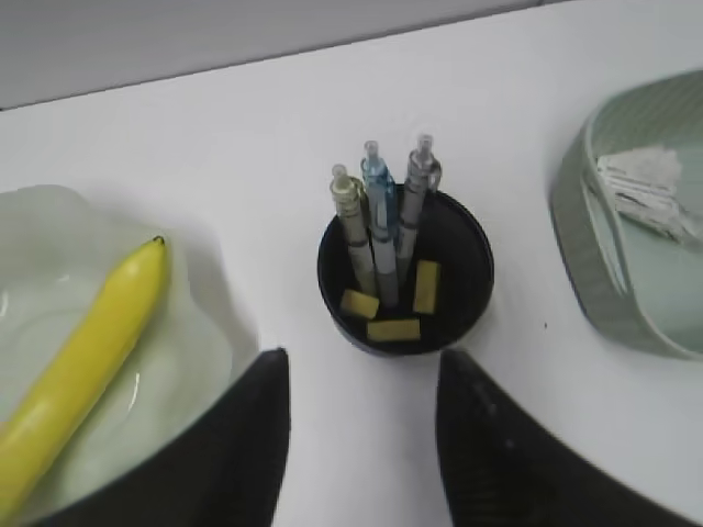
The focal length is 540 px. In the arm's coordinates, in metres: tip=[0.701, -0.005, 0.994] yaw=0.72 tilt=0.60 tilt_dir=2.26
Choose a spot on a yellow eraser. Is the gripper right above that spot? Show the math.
Yellow eraser: pixel (385, 329)
Where the gripper would land: (347, 374)
Offset right in the image: about 0.022 m
Offset up in the image: about 0.026 m
Image right, in the arm's axes = (cos(yaw), sin(yaw)) = (cos(0.72), sin(0.72)) = (0.752, 0.659)
Image up, in the arm's axes = (-sin(yaw), cos(yaw)) = (-0.659, 0.752)
Move = offset right * image right + offset up * image up = 0.022 * (0.752, 0.659) + 0.026 * (-0.659, 0.752) = (-0.001, 0.034) m
Target = tip + move = (0.701, -0.005) + (-0.001, 0.034) = (0.700, 0.029) m
Length of the move = sqrt((-0.001)^2 + 0.034^2) = 0.034 m
Lined up (within 0.02 m)? 0.034 >= 0.02, so no
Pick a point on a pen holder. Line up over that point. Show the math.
Pen holder: pixel (453, 240)
Where the gripper would land: (347, 374)
Offset right in the image: about 0.054 m
Offset up in the image: about 0.070 m
Image right, in the arm's axes = (cos(yaw), sin(yaw)) = (cos(0.72), sin(0.72)) = (0.752, 0.659)
Image up, in the arm's axes = (-sin(yaw), cos(yaw)) = (-0.659, 0.752)
Move = offset right * image right + offset up * image up = 0.054 * (0.752, 0.659) + 0.070 * (-0.659, 0.752) = (-0.006, 0.088) m
Target = tip + move = (0.701, -0.005) + (-0.006, 0.088) = (0.695, 0.083) m
Length of the move = sqrt((-0.006)^2 + 0.088^2) = 0.088 m
Lined up before the move (within 0.02 m)? 0.088 >= 0.02, so no
